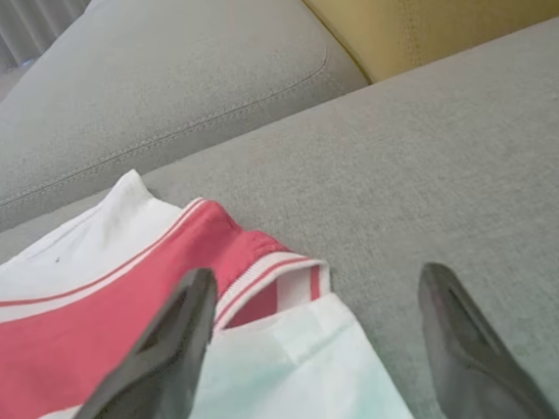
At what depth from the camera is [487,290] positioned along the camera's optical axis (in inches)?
6.28

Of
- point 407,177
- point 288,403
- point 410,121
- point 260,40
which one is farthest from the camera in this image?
point 260,40

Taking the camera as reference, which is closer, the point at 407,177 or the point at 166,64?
the point at 407,177

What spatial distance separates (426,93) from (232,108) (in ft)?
0.865

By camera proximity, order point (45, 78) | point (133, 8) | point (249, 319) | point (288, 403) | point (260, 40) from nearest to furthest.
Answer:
point (288, 403) < point (249, 319) < point (260, 40) < point (45, 78) < point (133, 8)

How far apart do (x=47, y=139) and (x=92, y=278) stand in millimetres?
393

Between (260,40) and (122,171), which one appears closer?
(122,171)

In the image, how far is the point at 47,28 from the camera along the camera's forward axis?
343.0 centimetres

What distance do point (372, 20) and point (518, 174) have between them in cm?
35.0

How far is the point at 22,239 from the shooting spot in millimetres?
335

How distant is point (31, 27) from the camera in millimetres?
3424

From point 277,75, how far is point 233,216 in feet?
1.040

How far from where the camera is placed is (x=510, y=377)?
0.242ft

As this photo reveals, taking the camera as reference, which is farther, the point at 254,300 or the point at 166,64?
the point at 166,64

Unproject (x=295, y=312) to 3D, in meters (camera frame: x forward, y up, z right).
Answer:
(0.169, -0.035, 0.006)

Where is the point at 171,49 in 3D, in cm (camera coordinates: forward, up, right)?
(65.1, 19.9, -13.4)

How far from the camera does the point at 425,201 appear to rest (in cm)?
20.7

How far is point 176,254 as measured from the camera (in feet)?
0.716

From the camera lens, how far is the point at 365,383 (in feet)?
0.459

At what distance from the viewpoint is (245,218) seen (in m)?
0.246

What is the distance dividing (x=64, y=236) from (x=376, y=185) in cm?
17.7

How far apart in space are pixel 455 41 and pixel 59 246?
1.219 ft

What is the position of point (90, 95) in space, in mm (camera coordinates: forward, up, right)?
(622, 134, -224)
